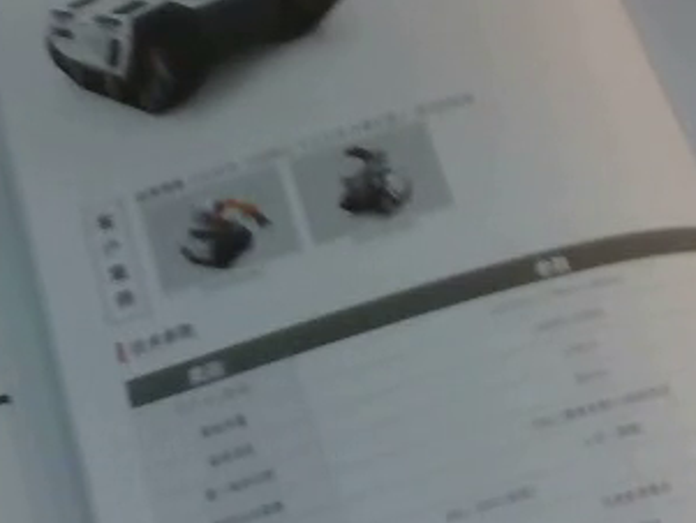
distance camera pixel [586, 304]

38.9 centimeters.

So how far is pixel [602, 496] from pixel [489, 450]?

3.1 centimeters.

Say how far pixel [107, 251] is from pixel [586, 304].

13.6 centimeters.

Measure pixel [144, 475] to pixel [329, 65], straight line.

13.3 centimeters.

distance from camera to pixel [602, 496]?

36.6 centimeters.

